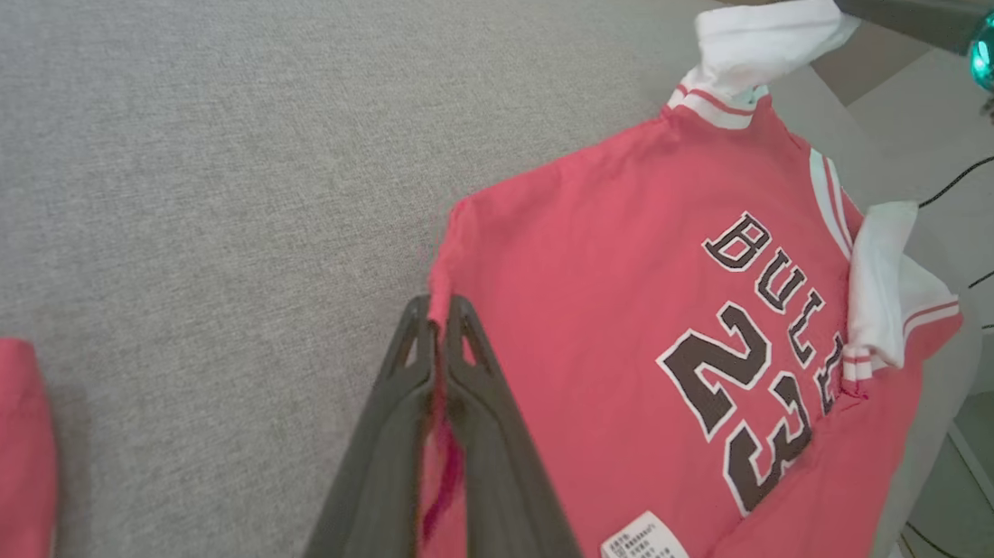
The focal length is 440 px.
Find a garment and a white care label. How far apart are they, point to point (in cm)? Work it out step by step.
Garment: pixel (649, 261), depth ≈ 22.3 cm
White care label: pixel (644, 552), depth ≈ 15.5 cm
Gap in the image plane ≈ 11.1 cm
Depth gap = 22.3 − 15.5 = 6.8 cm
Total distance = √(gap in the image plane² + depth gap²) = √(11.1² + 6.8²) = 13.0 cm
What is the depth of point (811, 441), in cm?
21.8
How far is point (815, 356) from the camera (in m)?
0.248
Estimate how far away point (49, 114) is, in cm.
15.4
